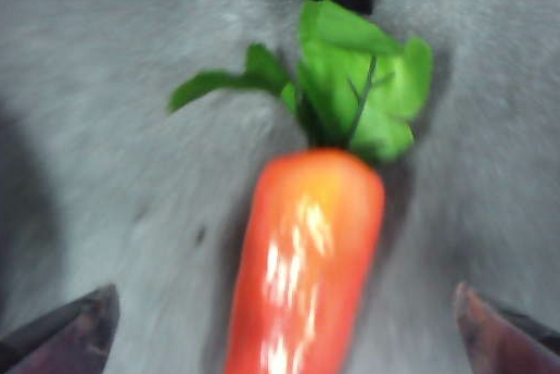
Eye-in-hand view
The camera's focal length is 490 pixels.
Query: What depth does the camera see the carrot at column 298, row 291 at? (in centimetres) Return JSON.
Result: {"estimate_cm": 13.2}
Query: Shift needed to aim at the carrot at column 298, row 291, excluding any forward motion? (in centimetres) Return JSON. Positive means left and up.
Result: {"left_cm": -0.2, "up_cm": 0.2}
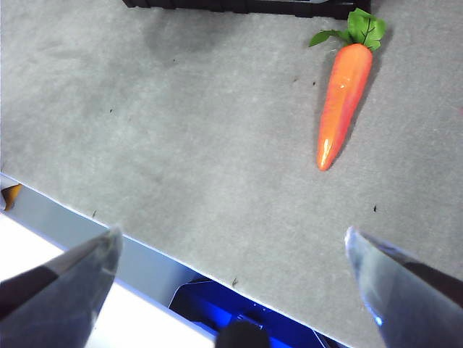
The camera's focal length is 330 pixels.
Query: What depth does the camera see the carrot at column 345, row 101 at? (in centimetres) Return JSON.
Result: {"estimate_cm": 34.4}
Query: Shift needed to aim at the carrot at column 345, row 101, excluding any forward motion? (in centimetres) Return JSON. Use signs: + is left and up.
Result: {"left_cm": -11.4, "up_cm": 1.8}
